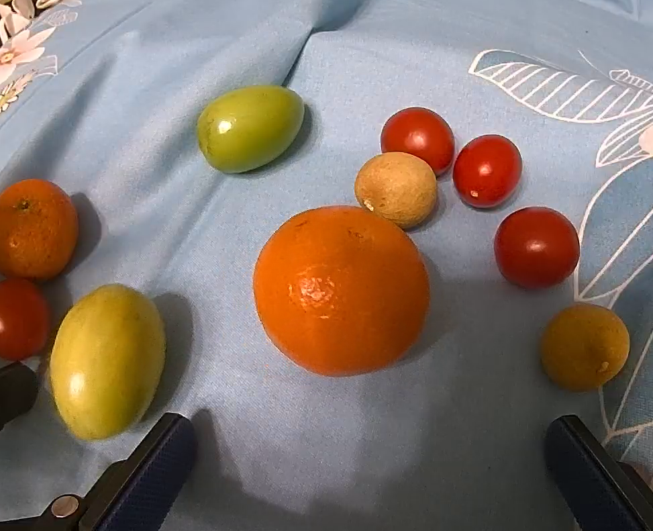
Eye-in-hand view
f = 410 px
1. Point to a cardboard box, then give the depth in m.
No cardboard box in view, so I can't say.
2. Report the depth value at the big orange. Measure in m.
0.089 metres.
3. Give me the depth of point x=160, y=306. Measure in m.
0.135 metres.
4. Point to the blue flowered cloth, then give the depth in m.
x=376, y=509, 0.094 metres
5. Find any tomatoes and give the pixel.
x=486, y=170
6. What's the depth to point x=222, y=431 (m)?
0.110 metres.
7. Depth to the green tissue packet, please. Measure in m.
The camera can't see the green tissue packet from here.
